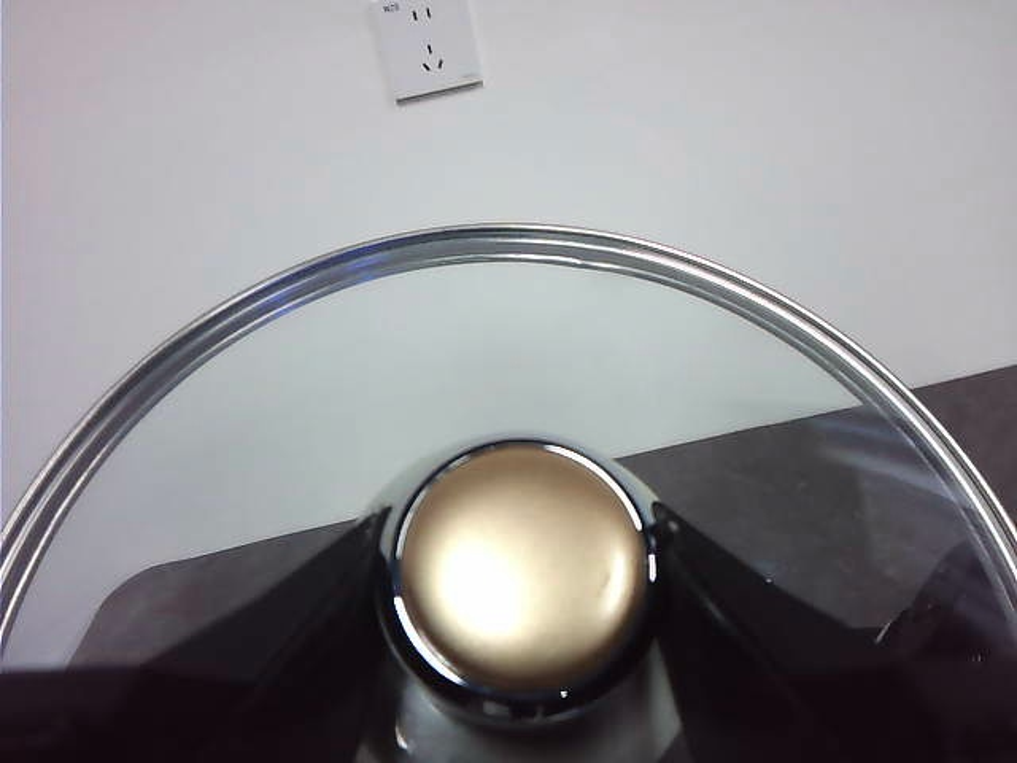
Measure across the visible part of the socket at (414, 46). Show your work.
Actual span ≈ 9.8 cm
Opposite edges: (378, 54), (474, 33)
Apparent span = √((474 − 378)² + (54 − 33)²) = 98 px
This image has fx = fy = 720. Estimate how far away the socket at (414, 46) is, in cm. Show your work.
Depth = focal length × actual span ÷ apparent span = 720 × 9.8 ÷ 98 = 72.0 cm
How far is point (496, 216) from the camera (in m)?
0.764
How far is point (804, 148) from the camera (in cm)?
78.5
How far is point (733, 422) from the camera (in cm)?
89.1
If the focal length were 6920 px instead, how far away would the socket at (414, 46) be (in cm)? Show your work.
Depth = focal length × actual span ÷ apparent span = 6920 × 9.8 ÷ 98 = 692.0 cm
